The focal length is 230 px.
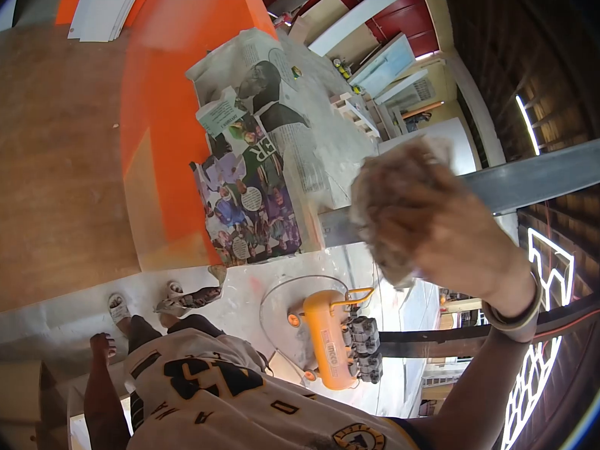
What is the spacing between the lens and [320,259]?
7.428ft

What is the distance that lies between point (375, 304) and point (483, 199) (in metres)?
3.27

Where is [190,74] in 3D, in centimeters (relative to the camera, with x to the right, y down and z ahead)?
(-22.2, -31.2, 36.7)

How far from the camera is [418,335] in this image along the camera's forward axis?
1.69 metres

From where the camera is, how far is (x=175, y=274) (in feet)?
3.94

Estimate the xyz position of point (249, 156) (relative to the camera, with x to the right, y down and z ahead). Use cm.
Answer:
(-7.9, -10.8, 35.0)

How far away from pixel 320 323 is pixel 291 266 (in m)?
0.55

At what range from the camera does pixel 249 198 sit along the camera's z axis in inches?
14.82

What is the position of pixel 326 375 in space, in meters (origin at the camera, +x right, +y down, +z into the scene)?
(0.241, 1.266, 1.657)

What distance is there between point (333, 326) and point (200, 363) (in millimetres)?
1453

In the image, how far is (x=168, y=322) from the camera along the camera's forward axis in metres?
0.99

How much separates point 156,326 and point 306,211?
1.17m

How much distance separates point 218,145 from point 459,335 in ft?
6.96

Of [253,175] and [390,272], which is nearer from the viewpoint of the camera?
[390,272]

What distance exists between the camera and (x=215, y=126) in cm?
33.1

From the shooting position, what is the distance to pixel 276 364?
154.6 centimetres

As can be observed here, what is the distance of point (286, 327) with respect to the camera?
5.824 feet

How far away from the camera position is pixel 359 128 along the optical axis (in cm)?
381.1

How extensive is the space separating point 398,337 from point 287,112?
211.1 centimetres
